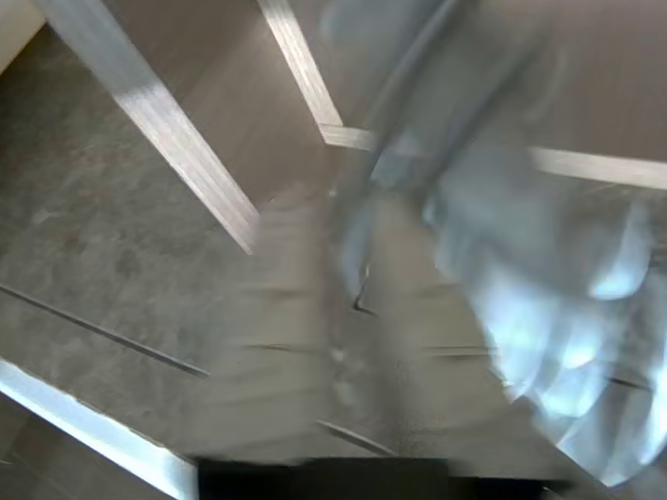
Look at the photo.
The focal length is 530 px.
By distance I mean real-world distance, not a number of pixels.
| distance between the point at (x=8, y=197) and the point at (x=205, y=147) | 45.3 cm |
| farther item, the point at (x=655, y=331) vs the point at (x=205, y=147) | the point at (x=655, y=331) |
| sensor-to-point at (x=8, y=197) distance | 57.9 cm |
